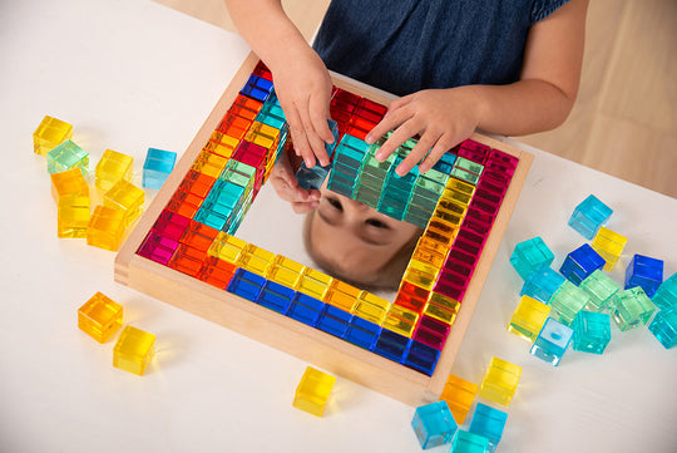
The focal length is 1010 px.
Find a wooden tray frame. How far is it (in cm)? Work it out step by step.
Location: (285, 325)
Opposite edges: (127, 239), (469, 318)
Size in the image = √((469 − 127)² + (318 − 239)²) = 351 px
Real size ≈ 27.2 cm
Distance = focal length × real size / size in the image = 1010 × 27.2 / 351 = 78.3 cm
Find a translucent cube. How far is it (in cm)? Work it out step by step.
Location: (314, 392)
Opposite edges: (307, 412), (321, 372)
Size in the image = √((321 − 307)² + (412 − 372)²) = 42 px
Real size ≈ 3.3 cm
Distance = focal length × real size / size in the image = 1010 × 3.3 / 42 = 79.4 cm
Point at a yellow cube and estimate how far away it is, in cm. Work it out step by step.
Location: (134, 350)
Opposite edges: (125, 370), (142, 330)
Size in the image = √((142 − 125)² + (370 − 330)²) = 43 px
Real size ≈ 3.3 cm
Distance = focal length × real size / size in the image = 1010 × 3.3 / 43 = 77.5 cm
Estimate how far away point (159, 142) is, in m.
0.90
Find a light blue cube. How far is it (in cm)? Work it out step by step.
Location: (552, 341)
Opposite edges: (543, 359), (561, 323)
Size in the image = √((561 − 543)² + (359 − 323)²) = 40 px
Real size ≈ 3.4 cm
Distance = focal length × real size / size in the image = 1010 × 3.4 / 40 = 85.8 cm
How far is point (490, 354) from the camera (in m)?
0.84
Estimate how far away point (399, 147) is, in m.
0.89
